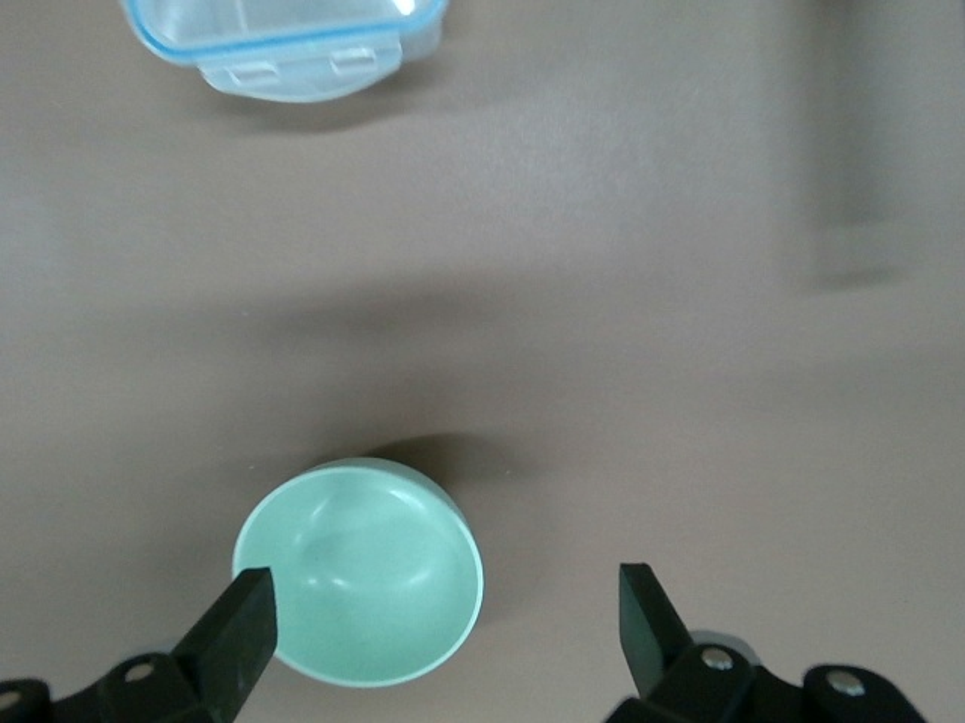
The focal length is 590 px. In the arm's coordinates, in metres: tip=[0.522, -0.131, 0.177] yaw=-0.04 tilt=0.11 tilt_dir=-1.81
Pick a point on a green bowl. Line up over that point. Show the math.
Green bowl: pixel (370, 550)
Where the gripper would land: (471, 396)
Gap right in the picture ~ -0.063 m
Gap up in the picture ~ -0.097 m
Picture right, in the arm's axes = (cos(yaw), sin(yaw)) = (cos(-0.04), sin(-0.04)) = (0.999, -0.040)
Picture up, in the arm's axes = (-sin(yaw), cos(yaw)) = (0.040, 0.999)
Move = gap right * picture right + gap up * picture up = -0.063 * (0.999, -0.040) + (-0.097) * (0.040, 0.999) = (-0.067, -0.094) m
New position = tip + move = (0.522, -0.131) + (-0.067, -0.094) = (0.455, -0.225) m
Length of the move = sqrt((-0.067)**2 + (-0.094)**2) = 0.115 m
Lined up before the move (within 0.02 m)? 0.115 >= 0.02, so no
